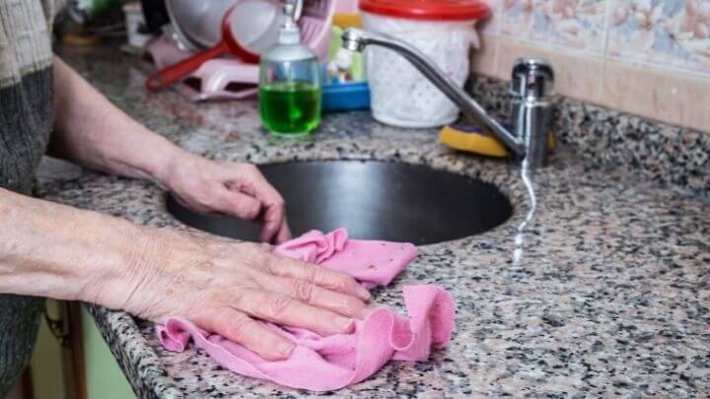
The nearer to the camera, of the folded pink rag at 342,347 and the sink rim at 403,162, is the folded pink rag.
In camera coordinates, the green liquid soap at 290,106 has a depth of one hundred seventy-three centimetres.
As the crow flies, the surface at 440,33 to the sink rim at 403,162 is nineteen centimetres.
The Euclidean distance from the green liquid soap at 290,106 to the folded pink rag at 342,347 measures sixty-four centimetres.
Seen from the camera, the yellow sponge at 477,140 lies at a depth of one hundred sixty-two centimetres.
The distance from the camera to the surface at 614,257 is one hundred thirty-three centimetres.
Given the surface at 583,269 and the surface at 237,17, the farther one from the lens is the surface at 237,17.
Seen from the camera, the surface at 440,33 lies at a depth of one hundred seventy-two centimetres.
